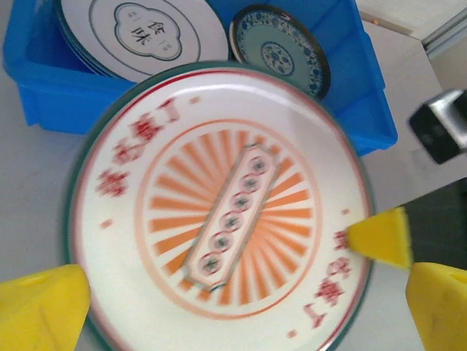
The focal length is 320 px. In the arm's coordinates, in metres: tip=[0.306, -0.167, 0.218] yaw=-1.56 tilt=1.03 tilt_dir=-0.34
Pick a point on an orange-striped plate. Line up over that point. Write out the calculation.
Orange-striped plate: at (225, 211)
Going straight down, the gripper lands at: (167, 300)
Gap right in the picture: about 0.024 m
Gap up in the picture: about 0.046 m
Picture right, in the arm's axes = (cos(yaw), sin(yaw)) = (cos(-1.56), sin(-1.56)) = (0.011, -1.000)
Picture up, in the arm's axes = (-sin(yaw), cos(yaw)) = (1.000, 0.011)
Move = gap right * picture right + gap up * picture up = 0.024 * (0.011, -1.000) + 0.046 * (1.000, 0.011) = (0.046, -0.023) m
New position = tip + move = (0.306, -0.167) + (0.046, -0.023) = (0.352, -0.190) m
Length of the move = sqrt(0.046^2 + (-0.023)^2) = 0.051 m
Already lined up (within 0.02 m)? 0.051 >= 0.02, so no
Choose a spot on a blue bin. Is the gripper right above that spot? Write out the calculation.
Blue bin: at (46, 89)
Going straight down, the gripper lands at: (167, 300)
Gap right in the picture: about -0.083 m
Gap up in the picture: about 0.122 m
Picture right, in the arm's axes = (cos(yaw), sin(yaw)) = (cos(-1.56), sin(-1.56)) = (0.011, -1.000)
Picture up, in the arm's axes = (-sin(yaw), cos(yaw)) = (1.000, 0.011)
Move = gap right * picture right + gap up * picture up = -0.083 * (0.011, -1.000) + 0.122 * (1.000, 0.011) = (0.121, 0.084) m
New position = tip + move = (0.306, -0.167) + (0.121, 0.084) = (0.427, -0.083) m
Length of the move = sqrt(0.121^2 + 0.084^2) = 0.147 m
Lined up (within 0.02 m)? 0.147 >= 0.02, so no
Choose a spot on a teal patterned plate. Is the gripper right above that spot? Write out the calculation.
Teal patterned plate: at (278, 48)
Going straight down, the gripper lands at: (167, 300)
Gap right in the picture: about 0.140 m
Gap up in the picture: about 0.317 m
Picture right, in the arm's axes = (cos(yaw), sin(yaw)) = (cos(-1.56), sin(-1.56)) = (0.011, -1.000)
Picture up, in the arm's axes = (-sin(yaw), cos(yaw)) = (1.000, 0.011)
Move = gap right * picture right + gap up * picture up = 0.140 * (0.011, -1.000) + 0.317 * (1.000, 0.011) = (0.319, -0.137) m
New position = tip + move = (0.306, -0.167) + (0.319, -0.137) = (0.625, -0.304) m
Length of the move = sqrt(0.319^2 + (-0.137)^2) = 0.347 m
Lined up (within 0.02 m)? 0.347 >= 0.02, so no
